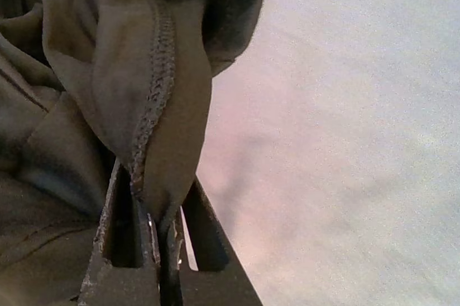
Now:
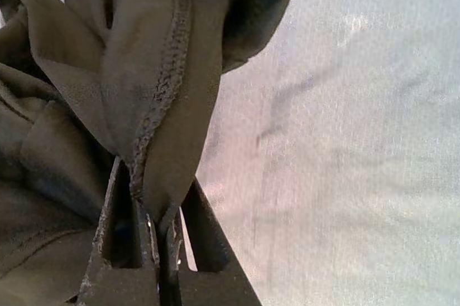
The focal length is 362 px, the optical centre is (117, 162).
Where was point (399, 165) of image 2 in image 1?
[449, 275]
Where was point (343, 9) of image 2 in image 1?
[421, 124]
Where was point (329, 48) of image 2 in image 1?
[404, 157]
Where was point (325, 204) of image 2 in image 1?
[379, 300]
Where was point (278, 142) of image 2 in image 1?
[347, 236]
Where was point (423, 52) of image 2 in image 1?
out of view
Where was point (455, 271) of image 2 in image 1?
out of view
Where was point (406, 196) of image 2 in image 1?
[451, 304]
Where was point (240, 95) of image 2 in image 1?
[321, 187]
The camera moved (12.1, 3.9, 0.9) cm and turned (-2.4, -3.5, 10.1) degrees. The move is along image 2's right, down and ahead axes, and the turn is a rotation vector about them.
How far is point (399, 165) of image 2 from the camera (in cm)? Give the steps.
Same point in image 1: (449, 275)
Lens distortion: too large to triangulate
Estimated depth ≈ 38.2 cm
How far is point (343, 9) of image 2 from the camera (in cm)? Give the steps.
Same point in image 1: (421, 124)
Lens distortion: too large to triangulate
Estimated depth ≈ 37.1 cm
